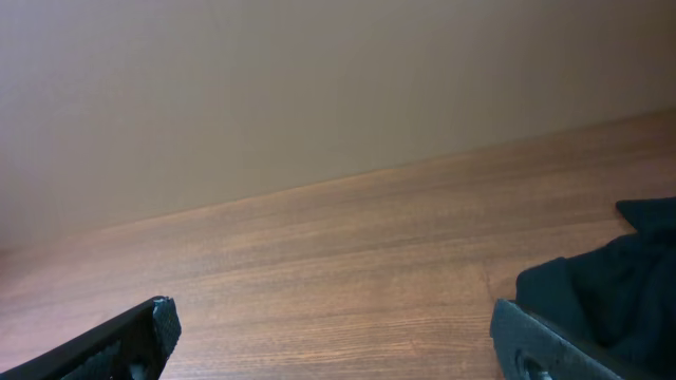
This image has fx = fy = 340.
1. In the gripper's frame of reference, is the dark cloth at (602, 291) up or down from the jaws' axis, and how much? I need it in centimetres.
11.1 down
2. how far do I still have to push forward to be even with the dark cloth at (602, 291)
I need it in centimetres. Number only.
13.6
